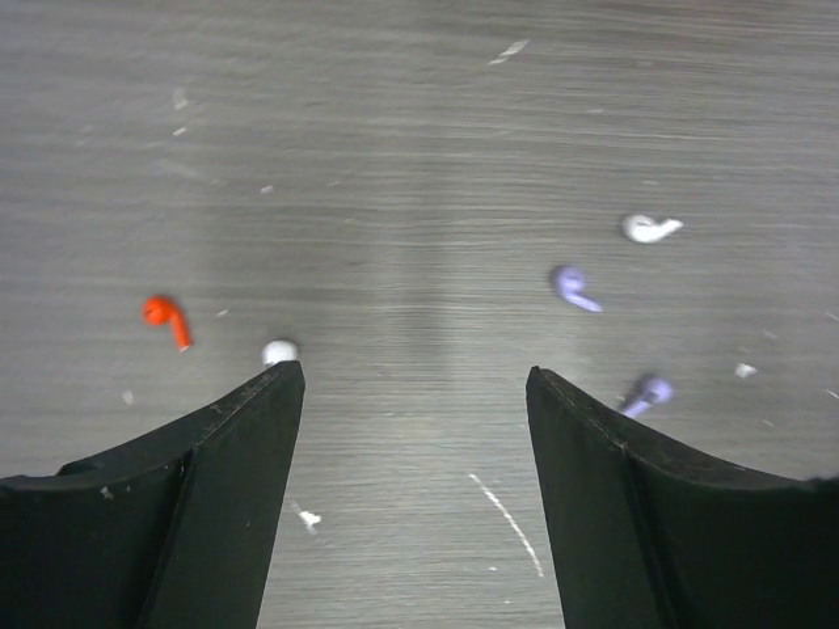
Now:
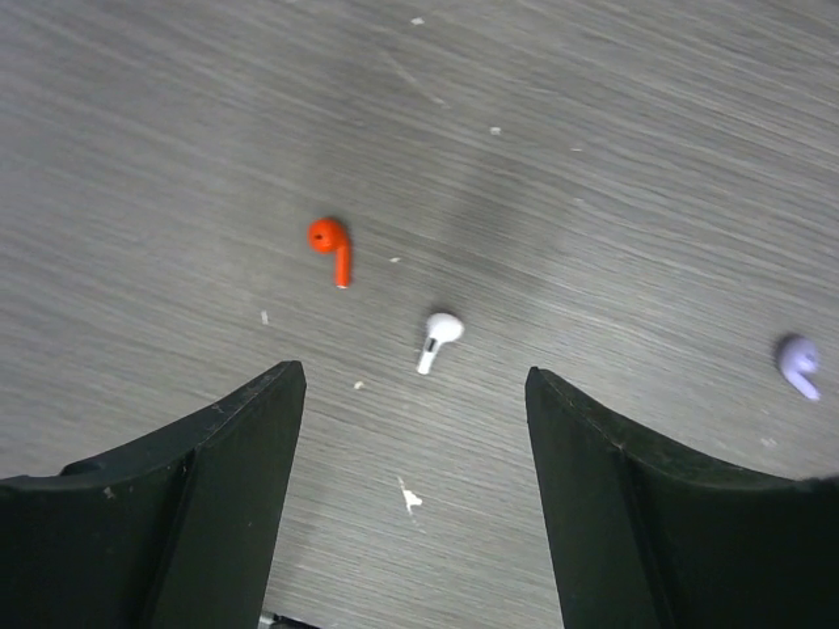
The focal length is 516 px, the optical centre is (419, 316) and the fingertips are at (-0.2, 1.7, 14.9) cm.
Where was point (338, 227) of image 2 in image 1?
[165, 300]
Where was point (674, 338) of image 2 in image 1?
[470, 301]
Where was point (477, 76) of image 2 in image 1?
[240, 155]
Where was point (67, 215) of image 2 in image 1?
out of view
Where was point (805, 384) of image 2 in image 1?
[586, 301]
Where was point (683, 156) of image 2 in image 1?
[414, 163]
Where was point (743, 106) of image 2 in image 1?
[443, 116]
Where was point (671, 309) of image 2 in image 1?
[458, 279]
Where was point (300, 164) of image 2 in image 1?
[121, 263]
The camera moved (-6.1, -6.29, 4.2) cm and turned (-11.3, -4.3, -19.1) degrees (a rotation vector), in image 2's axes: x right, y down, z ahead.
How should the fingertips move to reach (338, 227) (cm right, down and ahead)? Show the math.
Match in image 1: (165, 300)
Lens distortion: small
Without the rotation = (165, 300) rotated by (11.3, 4.3, 19.1) degrees = (238, 122)
Shift in y = 122 − 227 = -105 px
Pixels from centre = 122 − 316 = -194 px
Depth = (focal length × move down − pixels from centre × move ahead) / shift = (516 × (-6.29) − (-194) × 4.2) / (-105) = (-3245.64 − (-814.8)) / (-105) = -2430.84 / (-105) = 23.2 cm
Right of the camera = (x − centre x) × depth / focal length = (338 − 419) × 23.2 / 516 = -3.6 cm
Down from the camera = (y − centre y) × depth / focal length = (227 − 316) × 23.2 / 516 = -4.0 cm
Offset = (right, down, depth) − fingertips = (-3.6, -4.0, 23.2) − (-0.2, 1.7, 14.9) = (-3.4, -5.7, 8.3) cm
Is that point where the fingertips would close? no
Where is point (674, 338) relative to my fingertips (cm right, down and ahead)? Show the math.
Match in image 1: (470, 301)
Lens distortion: small
Without the rotation = (470, 301) rotated by (11.3, 4.3, 19.1) degrees = (530, 223)
Shift in x = 530 − 674 = -144 px
Pixels from centre = 530 − 419 = 111 px
Depth = (focal length × move right − pixels from centre × move ahead) / shift = (516 × (-6.1) − 111 × 4.2) / (-144) = (-3147.6 − 466.2) / (-144) = -3613.8 / (-144) = 25.1 cm
Right of the camera = (x − centre x) × depth / focal length = (674 − 419) × 25.1 / 516 = 12.4 cm
Down from the camera = (y − centre y) × depth / focal length = (338 − 316) × 25.1 / 516 = 1.1 cm
Offset = (right, down, depth) − fingertips = (12.4, 1.1, 25.1) − (-0.2, 1.7, 14.9) = (12.6, -0.6, 10.2) cm
Is that point where the fingertips would close? no
